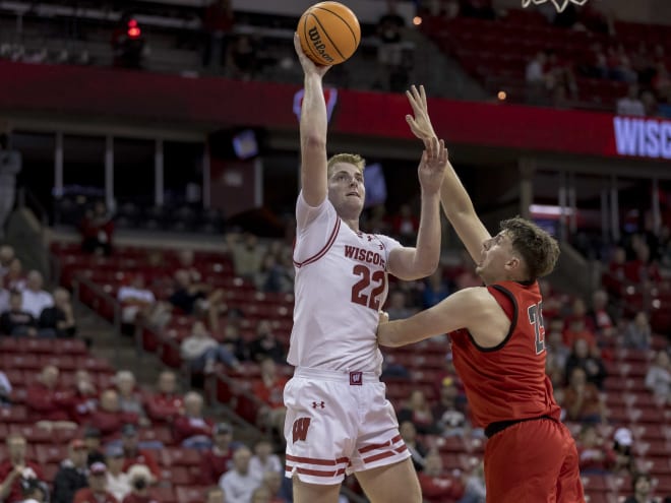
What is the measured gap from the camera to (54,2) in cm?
2272

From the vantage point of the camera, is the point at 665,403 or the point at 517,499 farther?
the point at 665,403

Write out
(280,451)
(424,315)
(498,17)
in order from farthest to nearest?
(498,17)
(280,451)
(424,315)

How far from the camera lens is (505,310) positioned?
6426mm

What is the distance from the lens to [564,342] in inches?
752

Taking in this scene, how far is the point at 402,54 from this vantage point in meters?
24.4

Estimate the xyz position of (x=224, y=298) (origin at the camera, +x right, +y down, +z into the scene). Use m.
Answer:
(-1.63, 0.68, 19.11)

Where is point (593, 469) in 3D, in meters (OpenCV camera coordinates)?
(3.15, 2.67, 16.00)

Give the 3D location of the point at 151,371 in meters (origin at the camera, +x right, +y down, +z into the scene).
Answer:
(-2.46, 1.61, 17.56)

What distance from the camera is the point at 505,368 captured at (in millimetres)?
6441

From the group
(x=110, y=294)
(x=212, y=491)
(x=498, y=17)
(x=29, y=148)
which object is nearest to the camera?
(x=212, y=491)

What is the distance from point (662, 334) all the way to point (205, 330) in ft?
28.8

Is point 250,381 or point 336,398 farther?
point 250,381

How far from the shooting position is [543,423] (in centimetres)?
651

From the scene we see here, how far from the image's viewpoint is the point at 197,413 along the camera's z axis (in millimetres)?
15094

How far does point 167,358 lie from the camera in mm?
17484

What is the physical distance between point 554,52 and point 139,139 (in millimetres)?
8866

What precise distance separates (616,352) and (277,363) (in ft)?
19.8

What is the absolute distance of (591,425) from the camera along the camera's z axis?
1647 cm

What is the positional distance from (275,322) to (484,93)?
305 inches

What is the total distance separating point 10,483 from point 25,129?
11.4 meters

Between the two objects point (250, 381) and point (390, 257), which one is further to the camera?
point (250, 381)

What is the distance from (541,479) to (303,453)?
117 cm
